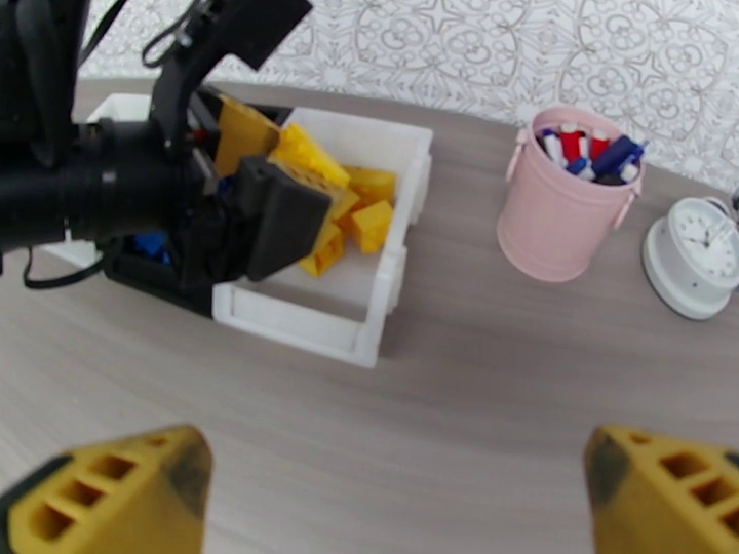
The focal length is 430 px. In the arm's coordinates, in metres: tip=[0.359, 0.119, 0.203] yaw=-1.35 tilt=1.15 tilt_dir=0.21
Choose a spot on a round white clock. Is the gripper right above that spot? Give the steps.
Round white clock: at (698, 260)
Spot straight below the gripper: (399, 506)
Error right in the picture ≈ 0.263 m
Error up in the picture ≈ 0.164 m
Picture right, in the arm's axes = (cos(yaw), sin(yaw)) = (cos(-1.35), sin(-1.35)) = (0.219, -0.976)
Picture up, in the arm's axes = (-sin(yaw), cos(yaw)) = (0.976, 0.219)
Move = error right × picture right + error up × picture up = 0.263 × (0.219, -0.976) + 0.164 × (0.976, 0.219) = (0.218, -0.221) m
New position = tip + move = (0.359, 0.119) + (0.218, -0.221) = (0.577, -0.102) m
Length of the move = √(0.218² + (-0.221)²) = 0.310 m
Lined up (within 0.02 m)? 0.310 ≥ 0.02, so no
